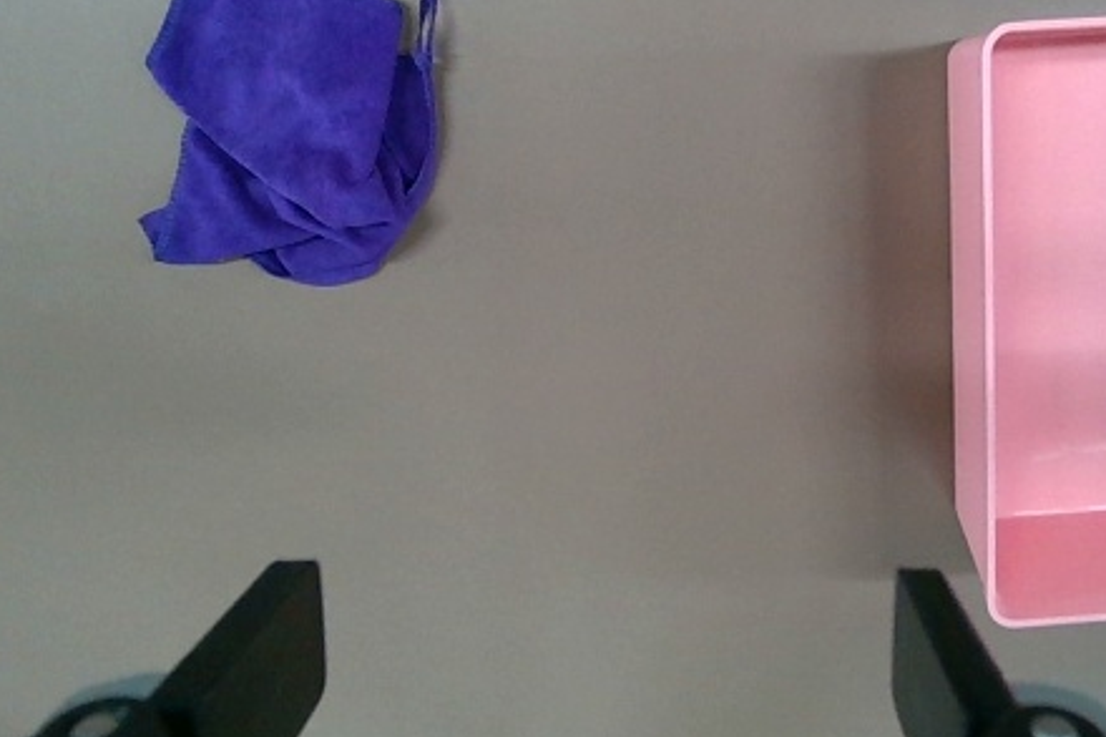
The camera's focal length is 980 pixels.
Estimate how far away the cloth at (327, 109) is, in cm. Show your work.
Real span: about 15.2 cm
Opposite edges: (172, 102), (436, 114)
Span in the image = sqrt((436 - 172)^2 + (114 - 102)^2) = 264 px
Depth = focal length * real span / span in the image = 980 * 15.2 / 264 = 56.4 cm
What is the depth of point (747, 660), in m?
0.644
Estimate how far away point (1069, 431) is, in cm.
60.6
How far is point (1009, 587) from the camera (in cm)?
54.6
